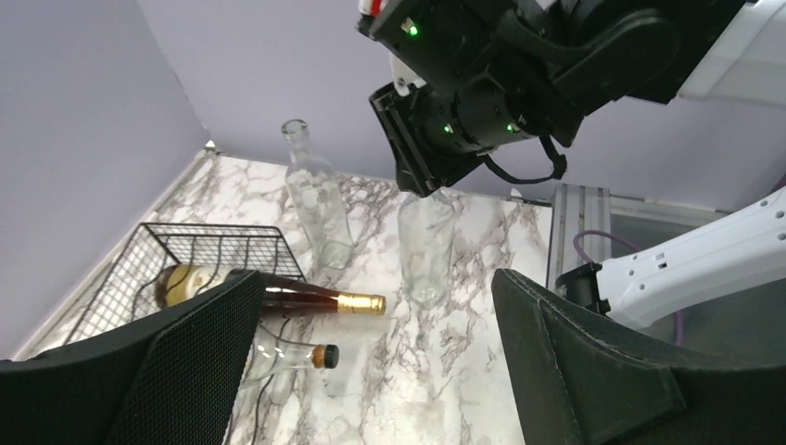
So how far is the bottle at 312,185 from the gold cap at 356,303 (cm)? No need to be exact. 17 cm
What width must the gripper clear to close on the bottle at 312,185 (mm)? 61 mm
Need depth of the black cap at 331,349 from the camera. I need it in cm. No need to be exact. 48 cm
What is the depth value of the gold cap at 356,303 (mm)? 544 mm
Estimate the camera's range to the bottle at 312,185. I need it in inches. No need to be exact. 20 in
